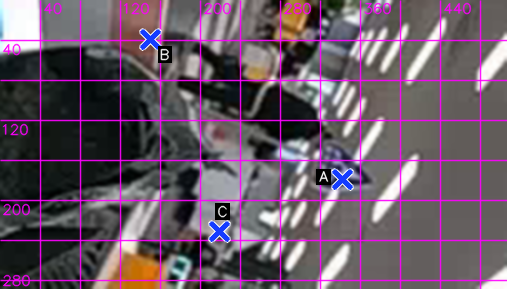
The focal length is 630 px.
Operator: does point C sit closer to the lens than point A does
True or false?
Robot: false
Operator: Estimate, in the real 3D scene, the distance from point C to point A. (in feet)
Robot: My estimate is 17 ft.
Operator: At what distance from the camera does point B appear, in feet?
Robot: Somewhere near 16 ft.
